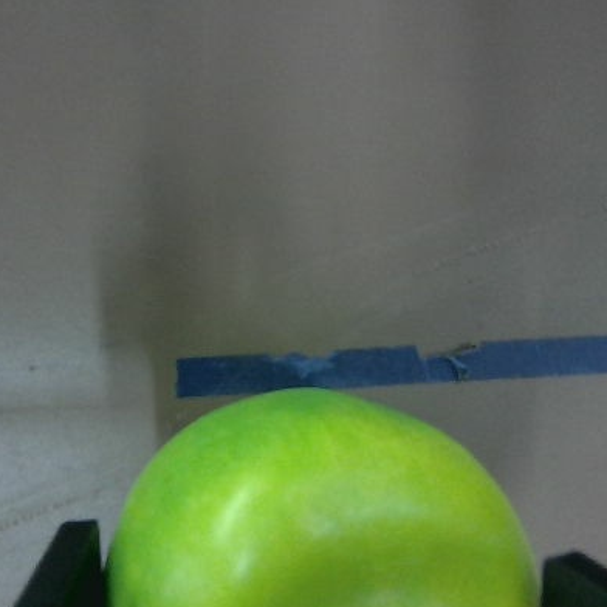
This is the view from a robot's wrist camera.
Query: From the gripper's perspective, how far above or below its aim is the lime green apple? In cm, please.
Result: up 1.5 centimetres
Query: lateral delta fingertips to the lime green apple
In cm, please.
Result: left 0.4 centimetres
